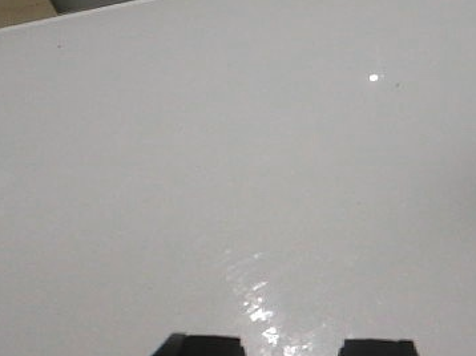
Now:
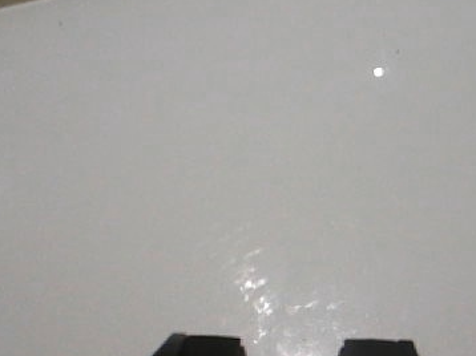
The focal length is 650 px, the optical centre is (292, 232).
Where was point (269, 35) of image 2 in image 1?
[268, 60]
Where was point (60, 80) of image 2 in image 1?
[57, 102]
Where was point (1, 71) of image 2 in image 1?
out of view
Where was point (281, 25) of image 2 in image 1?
[280, 51]
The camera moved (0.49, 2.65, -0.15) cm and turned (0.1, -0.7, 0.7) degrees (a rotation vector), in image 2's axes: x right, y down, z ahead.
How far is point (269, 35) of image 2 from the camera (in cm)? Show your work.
Match in image 1: (268, 60)
Lens distortion: small
With the camera's turn undone = (268, 60) rotated by (-0.1, 0.7, -0.7) degrees = (274, 62)
Parallax in y = 62 - 35 = 27 px
Pixels from centre = 62 - 232 = -170 px
Depth = (focal length * move down - pixels from centre * move ahead) / parallax = (650 * 2.65 - (-170) * (-0.15)) / 27 = (1722.5 - 25.5) / 27 = 1697 / 27 = 62.9 cm
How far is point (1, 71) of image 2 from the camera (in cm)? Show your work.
Match in image 1: out of view, so can't triangulate
Depth by eye ≈ 67.9 cm
